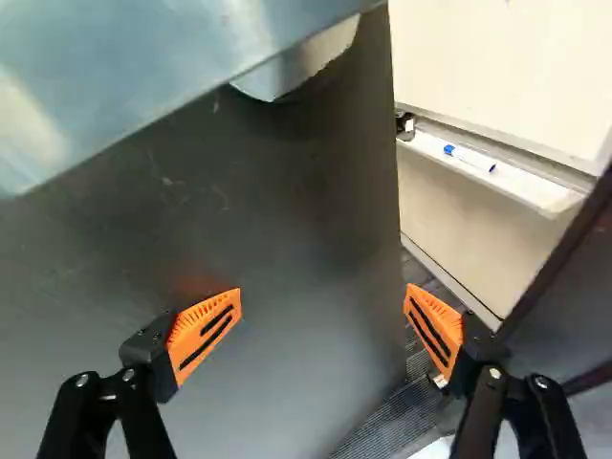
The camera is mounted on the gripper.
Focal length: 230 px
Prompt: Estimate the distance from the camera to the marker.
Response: The depth is 19.6 inches.

